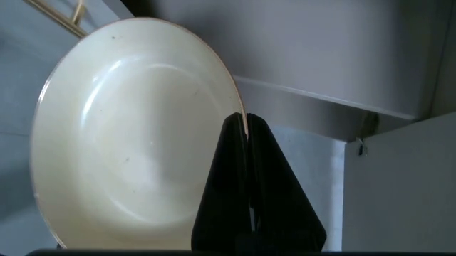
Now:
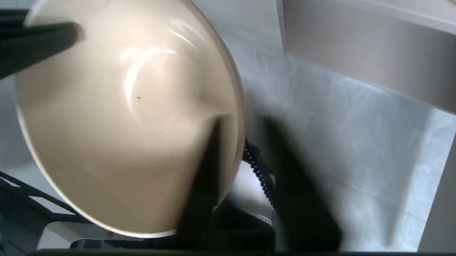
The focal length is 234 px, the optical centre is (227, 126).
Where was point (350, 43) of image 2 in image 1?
[258, 97]
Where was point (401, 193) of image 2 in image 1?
[328, 211]
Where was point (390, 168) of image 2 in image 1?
[315, 191]
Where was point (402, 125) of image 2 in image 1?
[316, 154]
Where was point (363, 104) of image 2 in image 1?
[284, 141]
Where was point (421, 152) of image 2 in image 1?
[334, 174]
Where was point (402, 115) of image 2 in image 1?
[314, 146]
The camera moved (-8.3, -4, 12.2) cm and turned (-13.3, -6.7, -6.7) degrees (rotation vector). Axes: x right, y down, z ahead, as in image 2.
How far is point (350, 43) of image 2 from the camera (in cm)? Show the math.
Same point in image 1: (258, 97)
Lens distortion: small
Without the rotation = (258, 97) rotated by (13.3, 6.7, 6.7) degrees = (296, 44)
Shift in x = 296 - 350 = -54 px
Pixels from centre = 296 - 227 = 69 px
Depth = (focal length * move right - pixels from centre * move ahead) / shift = (234 * (-8.3) - 69 * 12.2) / (-54) = (-1942.2 - 841.8) / (-54) = -2784 / (-54) = 51.6 cm
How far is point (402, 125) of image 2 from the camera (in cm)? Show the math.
Same point in image 1: (316, 154)
Lens distortion: small
Without the rotation = (316, 154) rotated by (13.3, 6.7, 6.7) degrees = (347, 112)
Shift in x = 347 - 402 = -55 px
Pixels from centre = 347 - 227 = 120 px
Depth = (focal length * move right - pixels from centre * move ahead) / shift = (234 * (-8.3) - 120 * 12.2) / (-55) = (-1942.2 - 1464) / (-55) = -3406.2 / (-55) = 61.9 cm
